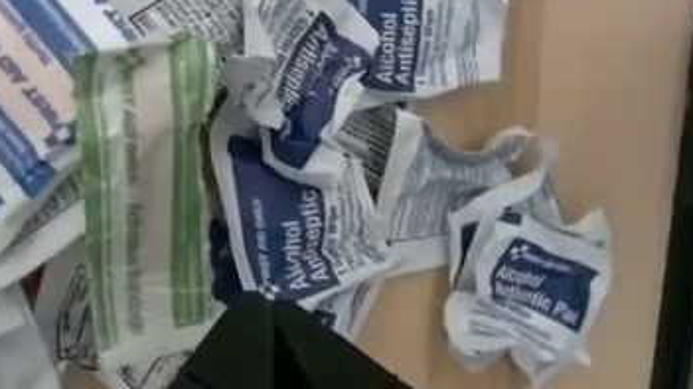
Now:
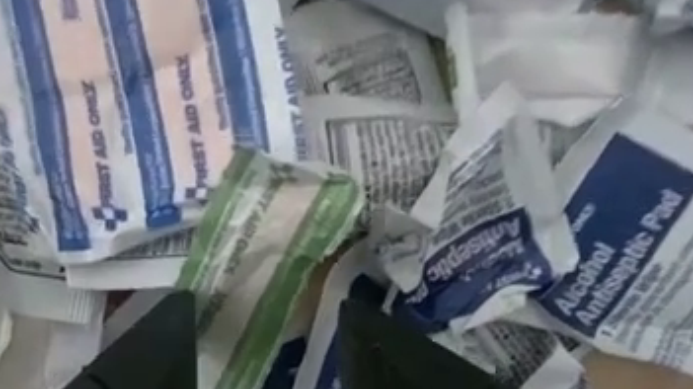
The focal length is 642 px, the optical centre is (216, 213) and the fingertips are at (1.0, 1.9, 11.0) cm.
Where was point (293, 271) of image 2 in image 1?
[188, 145]
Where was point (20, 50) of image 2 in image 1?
out of view
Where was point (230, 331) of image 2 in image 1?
[159, 237]
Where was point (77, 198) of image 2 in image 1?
out of view
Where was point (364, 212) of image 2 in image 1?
[218, 61]
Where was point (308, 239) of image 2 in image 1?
[187, 107]
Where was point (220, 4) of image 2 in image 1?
out of view
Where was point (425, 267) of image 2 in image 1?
[280, 100]
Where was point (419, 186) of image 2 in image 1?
[237, 35]
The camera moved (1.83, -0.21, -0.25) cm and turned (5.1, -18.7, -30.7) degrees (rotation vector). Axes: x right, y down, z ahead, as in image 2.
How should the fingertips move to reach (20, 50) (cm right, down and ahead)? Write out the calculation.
In image 1: out of view, so can't triangulate
Estimated depth ≈ 11.5 cm
Right of the camera = (x - centre x) × depth / focal length = (20 - 216) × 11.5 / 642 = -3.5 cm
Down from the camera = (y - centre y) × depth / focal length = (50 - 213) × 11.5 / 642 = -2.9 cm
From the fingertips = (right, down, depth) - fingertips = (-3.5, -2.9, 11.5) - (1.0, 1.9, 11.0) = (-4.5, -4.8, 0.5) cm
Between the fingers? no
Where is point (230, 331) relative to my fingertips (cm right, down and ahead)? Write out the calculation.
In image 1: (159, 237)
Lens distortion: small
With the camera's turn undone = (159, 237) rotated by (-5.1, 18.7, 30.7) degrees = (342, 316)
Shift in x = 342 - 230 = 112 px
Pixels from centre = 342 - 216 = 126 px
Depth = (focal length × move right - pixels from centre × move ahead) / shift = (642 × 1.83 - 126 × (-0.25)) / 112 = (1174.86 - (-31.5)) / 112 = 1206.36 / 112 = 10.8 cm
Right of the camera = (x - centre x) × depth / focal length = (230 - 216) × 10.8 / 642 = 0.2 cm
Down from the camera = (y - centre y) × depth / focal length = (331 - 213) × 10.8 / 642 = 2.0 cm
From the fingertips = (right, down, depth) - fingertips = (0.2, 2.0, 10.8) - (1.0, 1.9, 11.0) = (-0.8, 0.1, -0.2) cm
Between the fingers? yes
